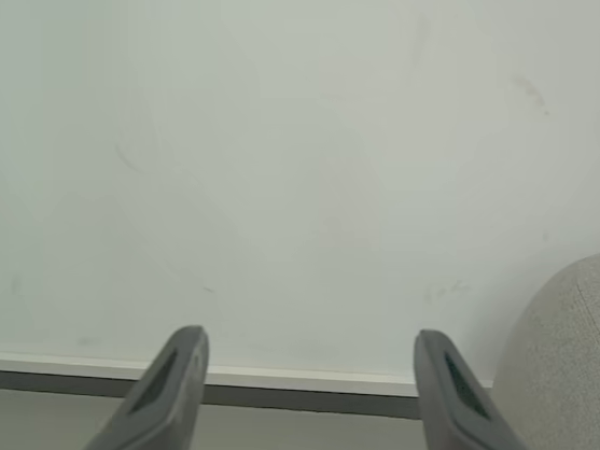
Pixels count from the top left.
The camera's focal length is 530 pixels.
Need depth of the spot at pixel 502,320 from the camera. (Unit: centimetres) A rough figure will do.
Approx. 62 cm.

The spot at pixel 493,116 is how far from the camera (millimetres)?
Approx. 528 mm.

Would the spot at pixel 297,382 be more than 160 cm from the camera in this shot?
No.

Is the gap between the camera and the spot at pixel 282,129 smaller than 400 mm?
No.

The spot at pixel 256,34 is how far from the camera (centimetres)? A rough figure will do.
Approx. 54 cm.

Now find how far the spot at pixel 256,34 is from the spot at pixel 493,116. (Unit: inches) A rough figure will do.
Approx. 10 in.

